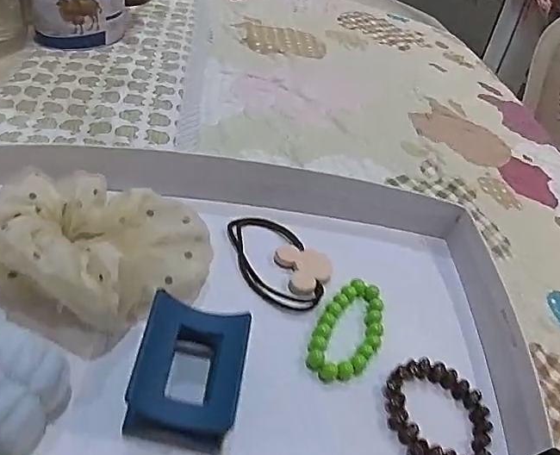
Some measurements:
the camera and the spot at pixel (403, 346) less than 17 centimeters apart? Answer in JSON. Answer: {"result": false}
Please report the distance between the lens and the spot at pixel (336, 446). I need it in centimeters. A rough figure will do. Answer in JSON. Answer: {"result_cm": 24}
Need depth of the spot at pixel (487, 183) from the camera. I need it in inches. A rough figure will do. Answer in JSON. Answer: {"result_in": 19}
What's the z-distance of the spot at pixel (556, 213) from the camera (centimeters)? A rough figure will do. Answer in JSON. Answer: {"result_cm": 49}
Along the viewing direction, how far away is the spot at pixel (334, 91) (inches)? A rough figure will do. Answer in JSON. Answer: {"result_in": 21}
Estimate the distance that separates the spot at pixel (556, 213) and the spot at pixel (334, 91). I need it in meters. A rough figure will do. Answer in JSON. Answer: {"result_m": 0.25}
